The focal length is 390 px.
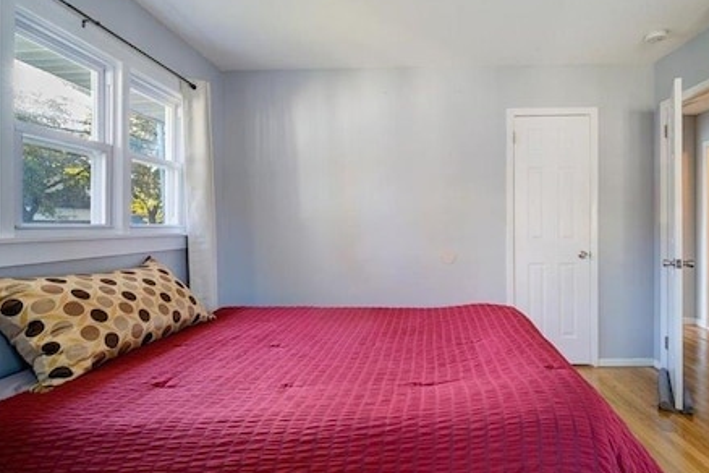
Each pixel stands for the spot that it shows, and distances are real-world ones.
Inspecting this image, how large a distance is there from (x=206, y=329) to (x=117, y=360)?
0.48m

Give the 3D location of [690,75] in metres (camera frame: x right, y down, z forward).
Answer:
(2.33, -1.12, 2.32)

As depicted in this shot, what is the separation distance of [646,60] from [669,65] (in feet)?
0.55

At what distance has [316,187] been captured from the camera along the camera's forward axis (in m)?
3.25

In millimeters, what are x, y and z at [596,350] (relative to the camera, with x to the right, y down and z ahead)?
(1939, 904, 2872)

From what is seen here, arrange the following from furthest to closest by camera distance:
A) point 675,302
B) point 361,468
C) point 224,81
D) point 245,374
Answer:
point 224,81
point 675,302
point 245,374
point 361,468

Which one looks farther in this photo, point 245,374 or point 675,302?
point 675,302

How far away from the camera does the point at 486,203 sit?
2.99 meters

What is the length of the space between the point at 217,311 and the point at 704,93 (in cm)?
351

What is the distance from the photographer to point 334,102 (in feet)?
10.4

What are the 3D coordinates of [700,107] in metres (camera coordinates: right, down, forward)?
(3.51, -1.31, 3.40)

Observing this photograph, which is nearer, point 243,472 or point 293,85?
point 243,472

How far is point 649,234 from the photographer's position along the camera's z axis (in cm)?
278

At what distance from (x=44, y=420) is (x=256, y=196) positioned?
230 cm

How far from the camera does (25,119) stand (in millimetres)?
1829

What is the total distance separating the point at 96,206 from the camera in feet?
7.22

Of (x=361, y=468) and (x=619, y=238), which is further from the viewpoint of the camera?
(x=619, y=238)

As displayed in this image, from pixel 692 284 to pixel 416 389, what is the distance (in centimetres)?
444

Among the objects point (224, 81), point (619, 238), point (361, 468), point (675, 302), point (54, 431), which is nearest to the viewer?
point (361, 468)

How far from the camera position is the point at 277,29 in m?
2.56

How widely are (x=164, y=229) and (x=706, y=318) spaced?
5.12 meters

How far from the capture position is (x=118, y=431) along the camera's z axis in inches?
44.2

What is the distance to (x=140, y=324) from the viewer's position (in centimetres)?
179
